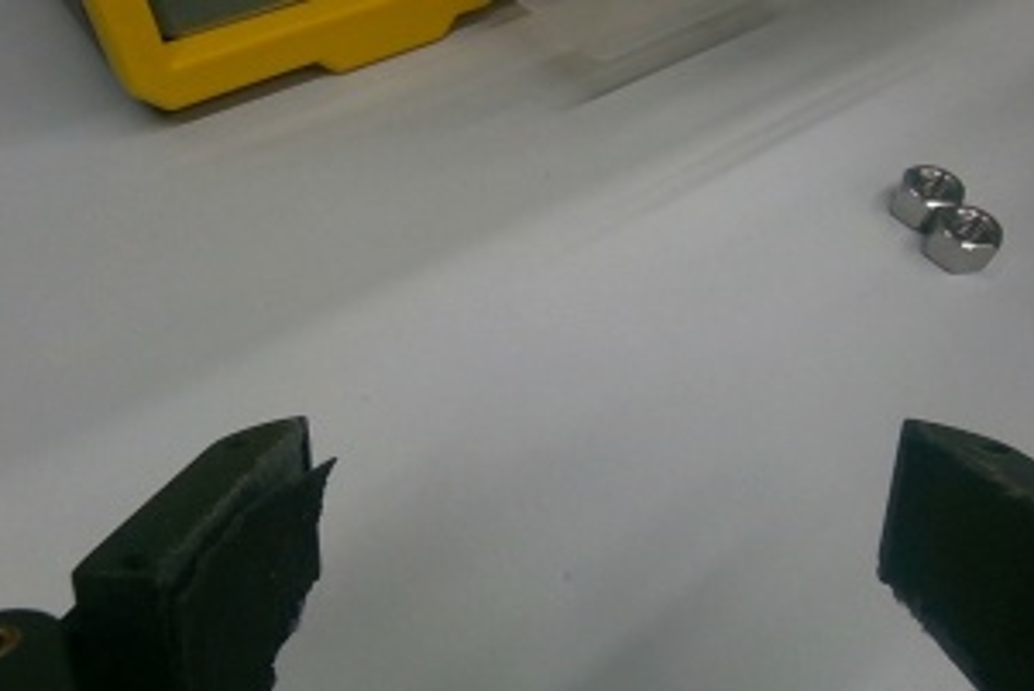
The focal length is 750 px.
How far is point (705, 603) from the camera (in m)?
0.191
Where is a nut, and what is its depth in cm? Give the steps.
Pixel: (963, 242)
Opposite edges: (936, 226), (994, 255)
Apparent size = √((994 − 936)² + (255 − 226)²) = 65 px
Physical size ≈ 2.2 cm
Distance from the camera = focal length × physical size ÷ apparent size = 750 × 2.2 ÷ 65 = 25.4 cm
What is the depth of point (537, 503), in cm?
20.4
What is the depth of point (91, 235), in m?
0.252
